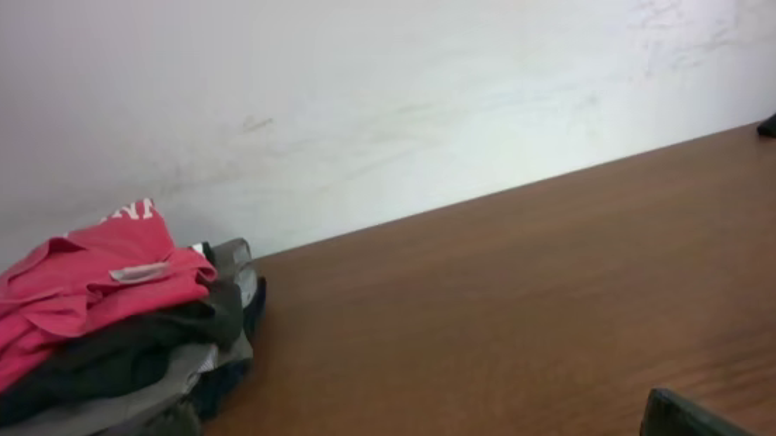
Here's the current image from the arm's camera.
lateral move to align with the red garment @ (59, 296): left by 25.8 centimeters
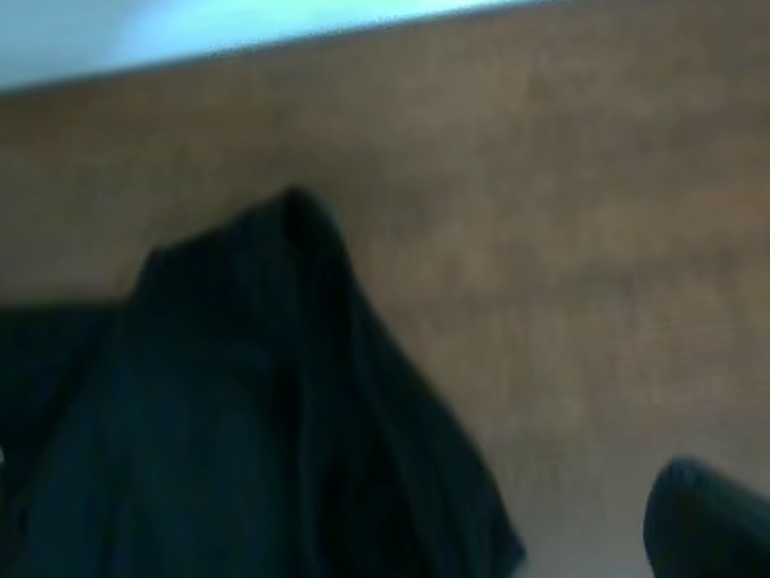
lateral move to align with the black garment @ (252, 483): left by 2.4 centimeters
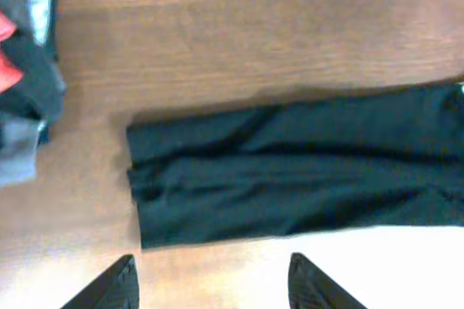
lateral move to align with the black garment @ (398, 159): right by 22.2 centimeters
